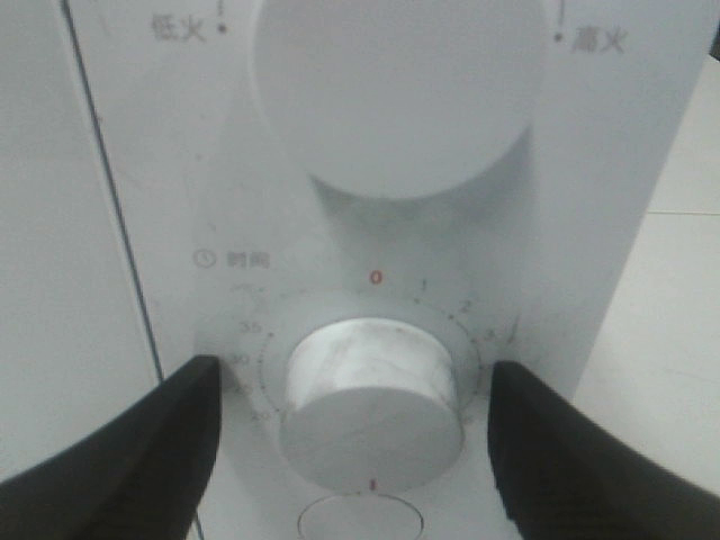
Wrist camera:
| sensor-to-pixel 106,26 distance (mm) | 83 |
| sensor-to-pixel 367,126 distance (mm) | 74 |
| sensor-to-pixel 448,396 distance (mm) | 110 |
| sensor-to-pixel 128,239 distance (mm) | 105 |
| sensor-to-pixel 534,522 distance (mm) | 97 |
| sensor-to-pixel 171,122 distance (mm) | 92 |
